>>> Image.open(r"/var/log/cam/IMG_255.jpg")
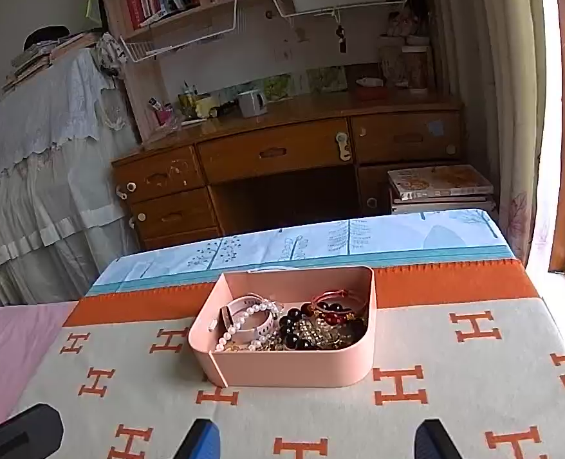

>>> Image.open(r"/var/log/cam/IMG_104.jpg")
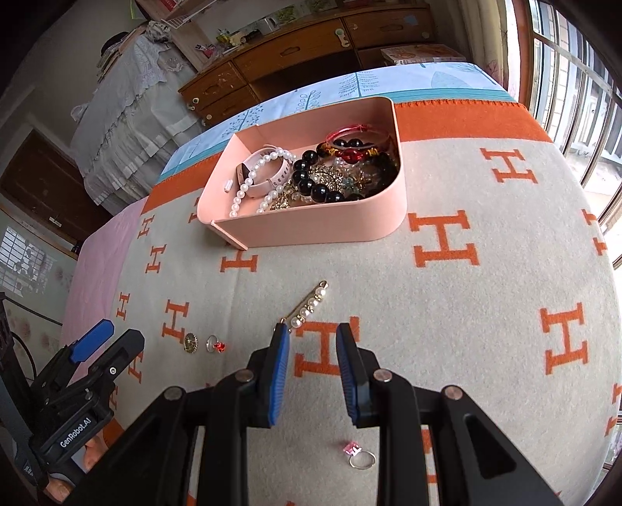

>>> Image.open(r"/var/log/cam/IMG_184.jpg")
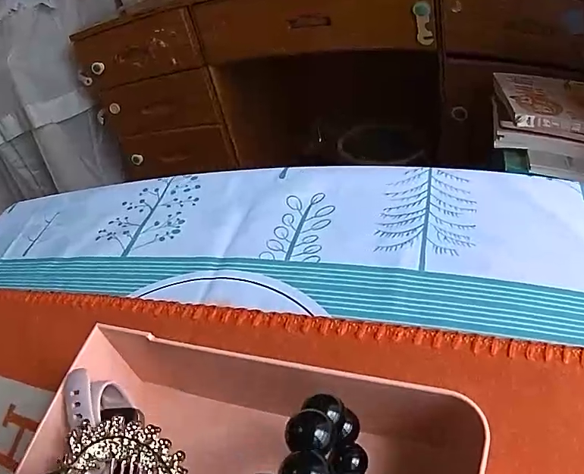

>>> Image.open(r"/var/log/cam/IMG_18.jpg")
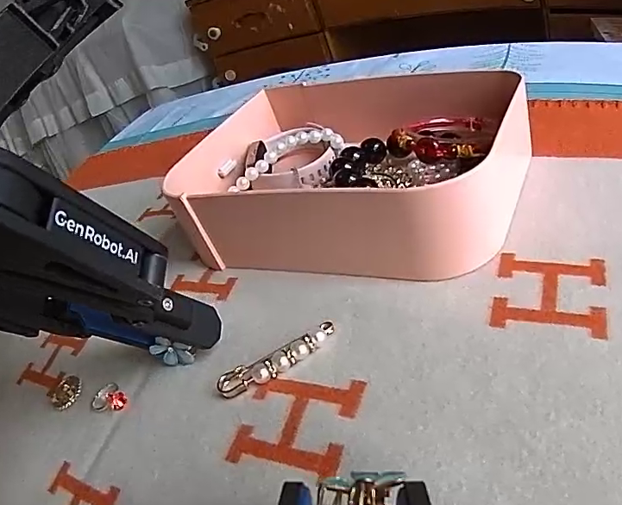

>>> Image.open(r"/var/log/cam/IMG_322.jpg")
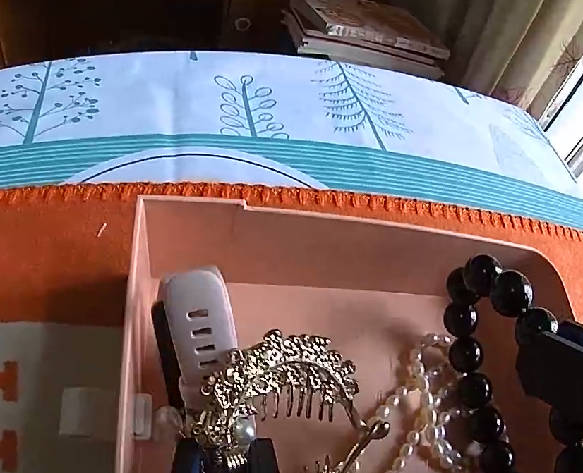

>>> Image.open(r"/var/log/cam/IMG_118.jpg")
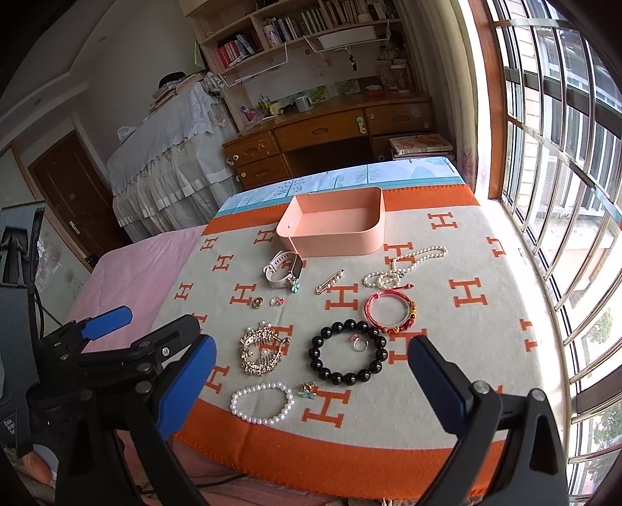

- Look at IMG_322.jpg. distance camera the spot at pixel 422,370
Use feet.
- approximately 0.6 feet
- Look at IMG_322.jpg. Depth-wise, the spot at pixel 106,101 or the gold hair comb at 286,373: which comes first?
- the gold hair comb at 286,373
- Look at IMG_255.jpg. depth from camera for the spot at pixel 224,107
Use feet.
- approximately 5.2 feet
